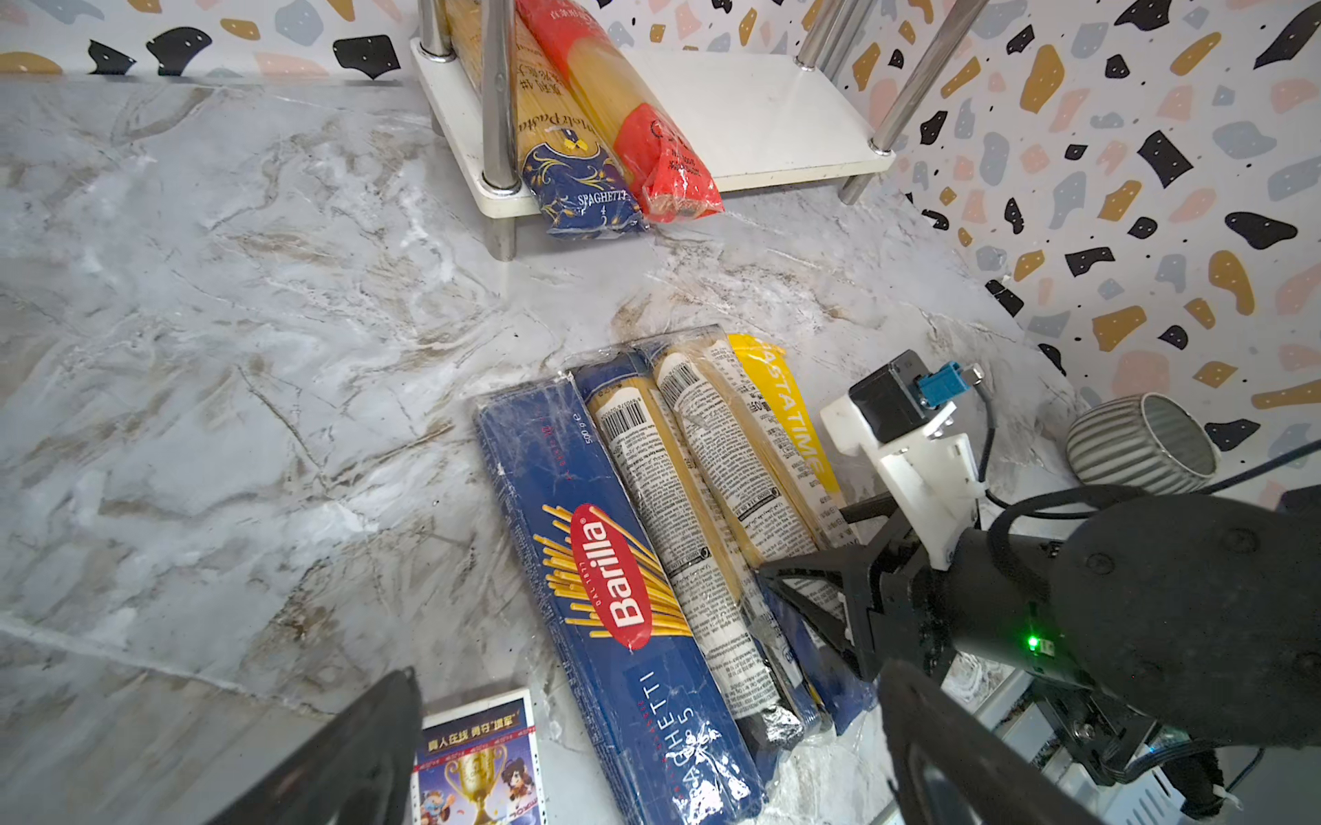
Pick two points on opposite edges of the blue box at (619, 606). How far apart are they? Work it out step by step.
Real span ~ 7.1 cm
Endpoints: (551, 635), (669, 586)
Span in the image = sqrt((669 - 551)**2 + (635 - 586)**2) = 128 px
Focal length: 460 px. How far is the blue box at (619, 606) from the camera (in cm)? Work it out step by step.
Distance = focal length * real span / span in the image = 460 * 7.1 / 128 = 25.5 cm
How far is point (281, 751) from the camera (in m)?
0.228
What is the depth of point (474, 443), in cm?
32.3
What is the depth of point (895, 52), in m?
0.680
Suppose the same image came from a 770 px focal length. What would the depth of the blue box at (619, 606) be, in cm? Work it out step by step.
Distance = focal length * real span / span in the image = 770 * 7.1 / 128 = 42.7 cm
